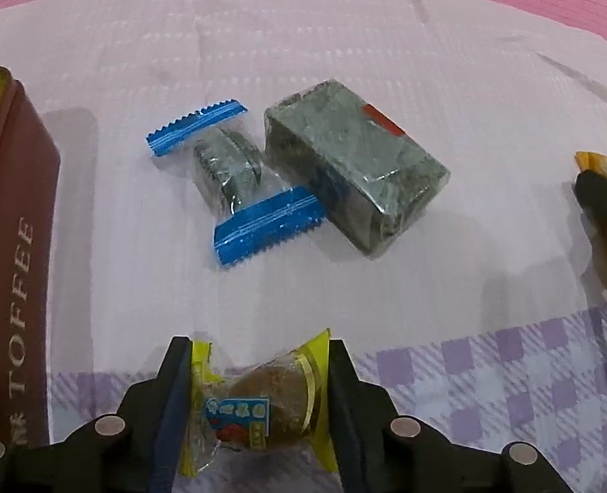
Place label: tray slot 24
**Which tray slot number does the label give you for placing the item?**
The label gives tray slot 24.

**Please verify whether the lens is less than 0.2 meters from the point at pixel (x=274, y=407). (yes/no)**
yes

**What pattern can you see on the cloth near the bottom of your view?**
The cloth has a purple and white checked pattern.

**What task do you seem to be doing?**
I seem to be picking up a wrapped sweet with my gripper.

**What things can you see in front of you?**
Wrapped sweets, a grey-green wrapped block, a dark-red toffee container and a checked cloth.

